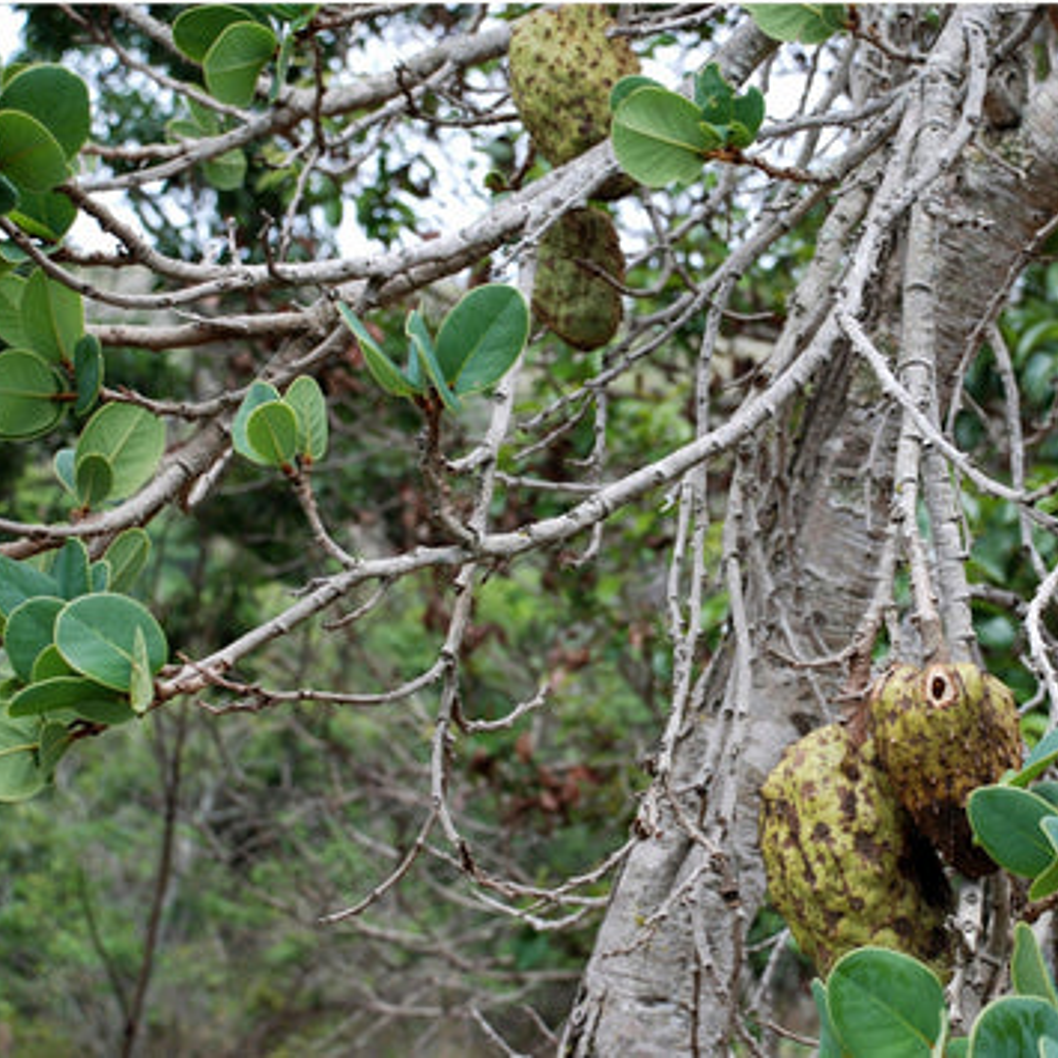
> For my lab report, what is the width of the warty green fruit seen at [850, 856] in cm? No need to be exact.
8 centimeters
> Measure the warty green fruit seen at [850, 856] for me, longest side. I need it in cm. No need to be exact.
14 centimeters
